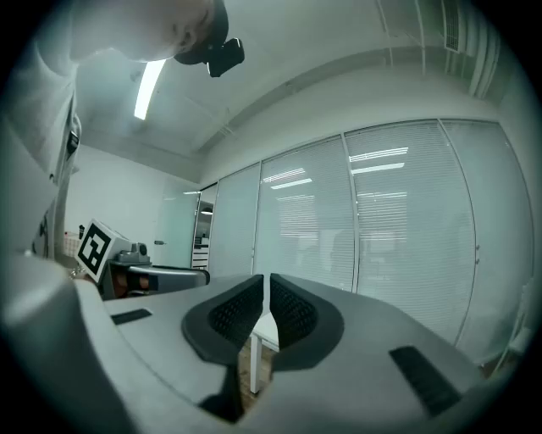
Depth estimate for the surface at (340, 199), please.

approx. 1.05 m

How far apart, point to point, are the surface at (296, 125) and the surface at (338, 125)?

approx. 0.54 m

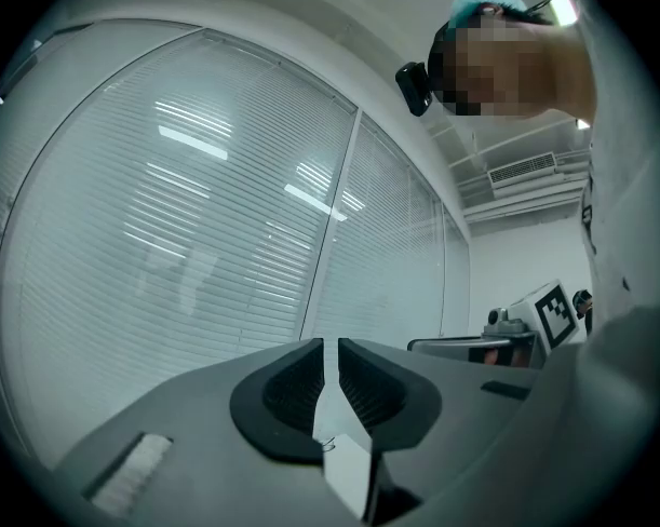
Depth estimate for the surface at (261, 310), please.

approx. 0.42 m

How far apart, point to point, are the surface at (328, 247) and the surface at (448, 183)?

approx. 2.05 m

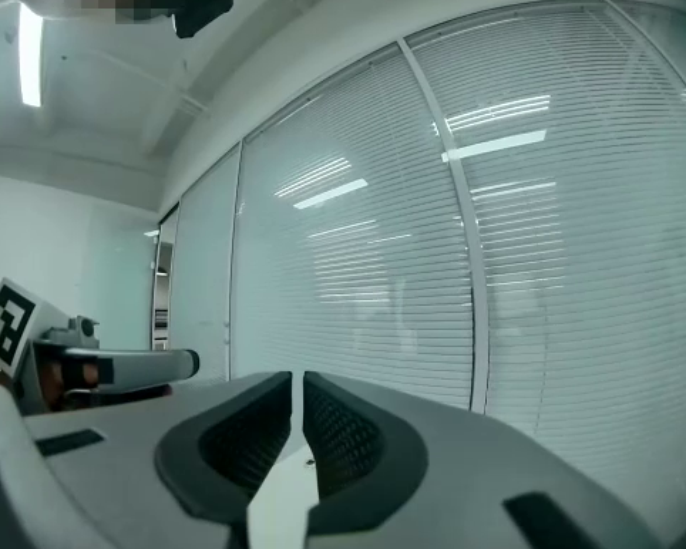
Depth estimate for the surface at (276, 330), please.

approx. 0.85 m

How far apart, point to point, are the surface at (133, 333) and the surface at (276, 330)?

approx. 2.42 m

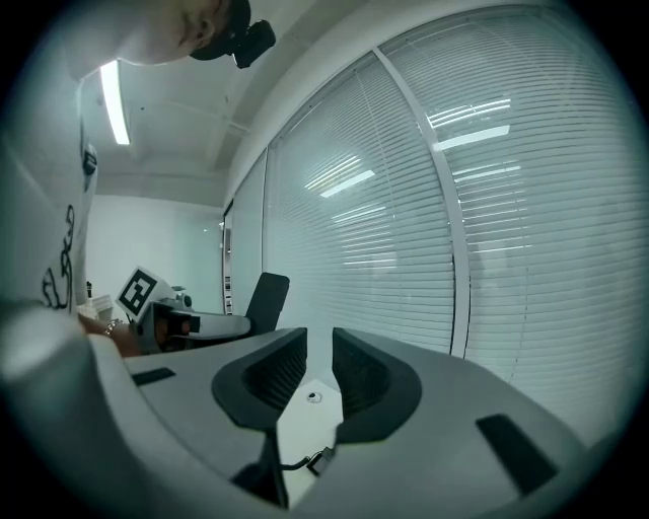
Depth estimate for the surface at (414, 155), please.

approx. 0.38 m

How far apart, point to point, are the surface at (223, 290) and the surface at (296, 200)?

approx. 2.47 m

